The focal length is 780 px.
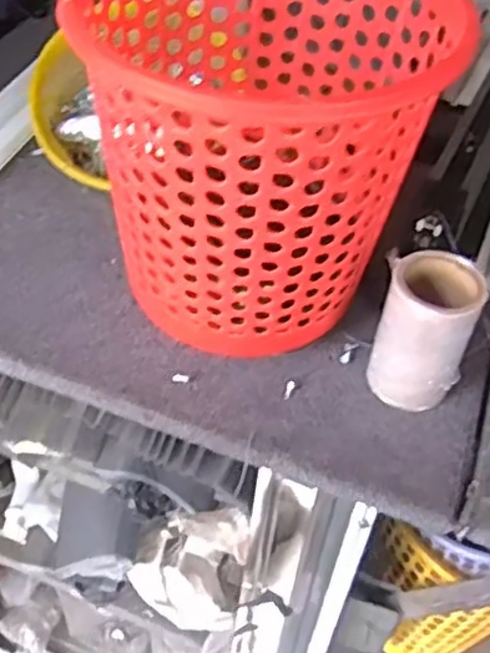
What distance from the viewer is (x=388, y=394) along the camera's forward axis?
57.7cm

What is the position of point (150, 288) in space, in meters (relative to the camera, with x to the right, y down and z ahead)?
(-0.069, -0.028, 0.560)

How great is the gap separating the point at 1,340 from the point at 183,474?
229mm

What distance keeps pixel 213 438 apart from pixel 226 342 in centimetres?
6.9

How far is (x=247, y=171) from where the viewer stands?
1.414 feet

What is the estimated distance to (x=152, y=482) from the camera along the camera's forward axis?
0.754m

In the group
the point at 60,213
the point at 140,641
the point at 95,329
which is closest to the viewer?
the point at 95,329

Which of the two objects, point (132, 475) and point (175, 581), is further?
point (175, 581)

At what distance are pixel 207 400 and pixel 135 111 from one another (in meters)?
0.223

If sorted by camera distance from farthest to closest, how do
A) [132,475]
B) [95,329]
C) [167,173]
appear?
[132,475], [95,329], [167,173]

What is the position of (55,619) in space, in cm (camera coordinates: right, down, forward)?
(-30.4, 46.6, 125.6)

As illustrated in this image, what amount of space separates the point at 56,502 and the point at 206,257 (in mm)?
628

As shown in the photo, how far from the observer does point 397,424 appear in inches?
22.32

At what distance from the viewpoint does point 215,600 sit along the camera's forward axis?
3.115 feet

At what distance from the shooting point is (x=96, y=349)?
590mm

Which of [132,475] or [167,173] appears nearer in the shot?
[167,173]

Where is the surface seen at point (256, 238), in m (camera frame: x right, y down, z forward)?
(0.006, -0.055, 0.478)

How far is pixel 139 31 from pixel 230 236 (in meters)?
0.189

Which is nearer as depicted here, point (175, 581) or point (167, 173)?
point (167, 173)

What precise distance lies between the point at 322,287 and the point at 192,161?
0.145m

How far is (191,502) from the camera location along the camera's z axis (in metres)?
0.743

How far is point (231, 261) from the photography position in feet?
1.626

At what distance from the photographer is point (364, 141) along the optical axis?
0.438 m
